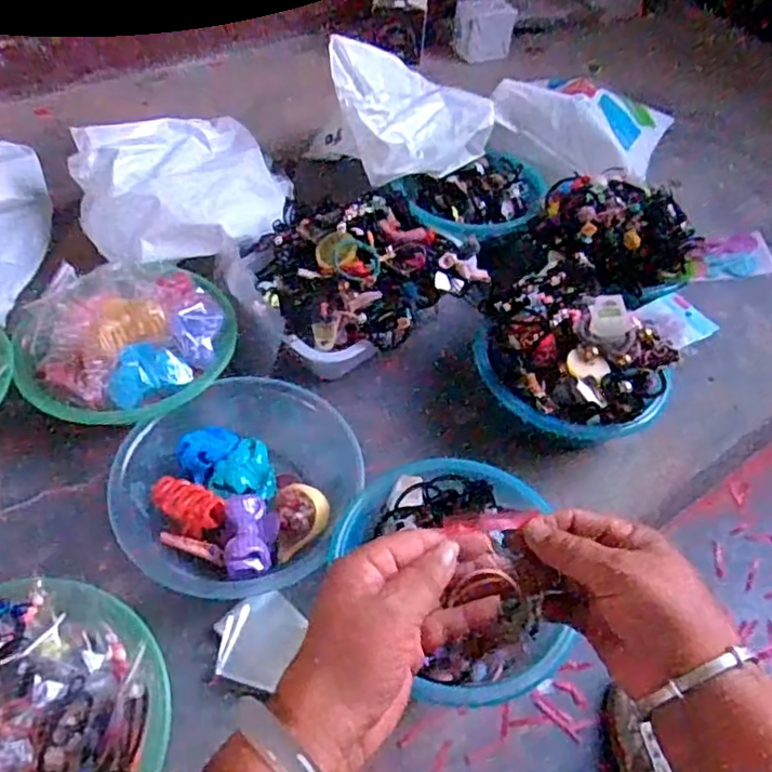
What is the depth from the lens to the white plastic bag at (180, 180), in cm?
89.0
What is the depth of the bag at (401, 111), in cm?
97.4
